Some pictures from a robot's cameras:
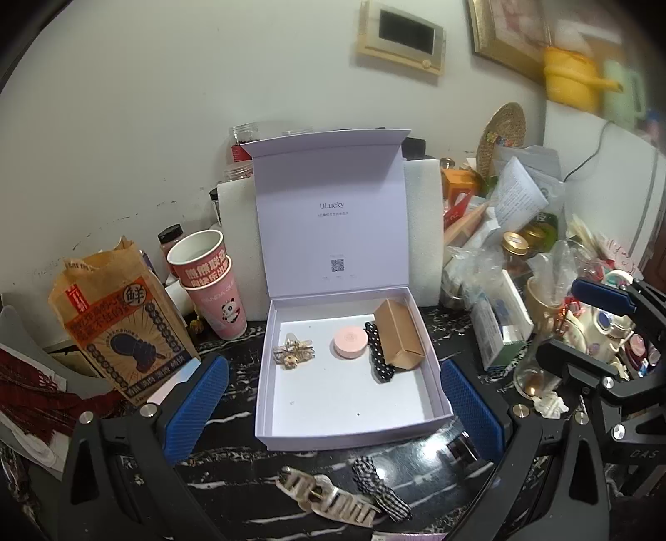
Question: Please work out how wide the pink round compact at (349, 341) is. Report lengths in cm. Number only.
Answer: 5.2

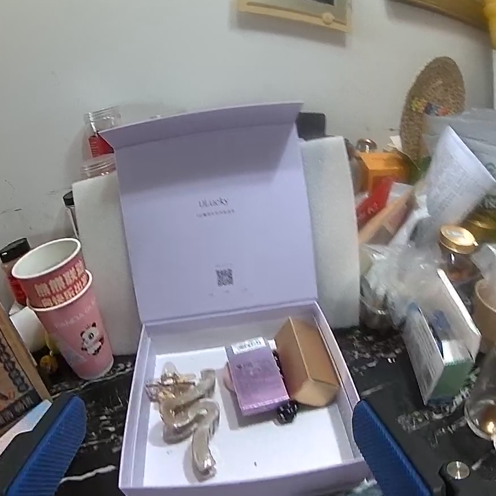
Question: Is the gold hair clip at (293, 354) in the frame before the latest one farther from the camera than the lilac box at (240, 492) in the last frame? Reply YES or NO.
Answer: YES.

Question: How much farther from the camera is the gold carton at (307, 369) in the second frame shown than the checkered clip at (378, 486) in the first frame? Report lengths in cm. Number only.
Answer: 13.8

